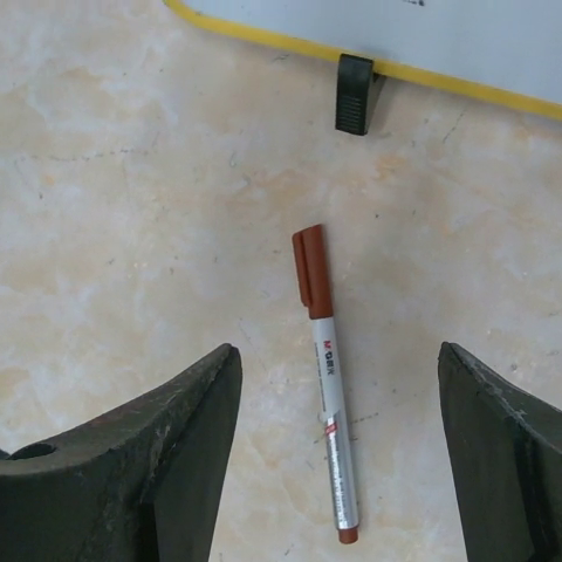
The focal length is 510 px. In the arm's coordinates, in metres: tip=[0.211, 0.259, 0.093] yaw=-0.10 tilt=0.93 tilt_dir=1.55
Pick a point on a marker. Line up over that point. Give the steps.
Marker: at (307, 240)
Going straight down, the gripper lands at: (361, 340)
Offset right in the picture ≈ -0.023 m
Offset up in the picture ≈ 0.044 m
Picture right, in the arm's axes = (cos(yaw), sin(yaw)) = (cos(-0.10), sin(-0.10)) = (0.995, -0.100)
Picture up, in the arm's axes = (-sin(yaw), cos(yaw)) = (0.100, 0.995)
Move = offset right · picture right + offset up · picture up = -0.023 · (0.995, -0.100) + 0.044 · (0.100, 0.995) = (-0.018, 0.046) m
New position = tip + move = (0.211, 0.259) + (-0.018, 0.046) = (0.193, 0.305) m
Length of the move = √((-0.018)² + 0.046²) = 0.049 m
Lined up before the move (within 0.02 m)? 0.049 ≥ 0.02, so no
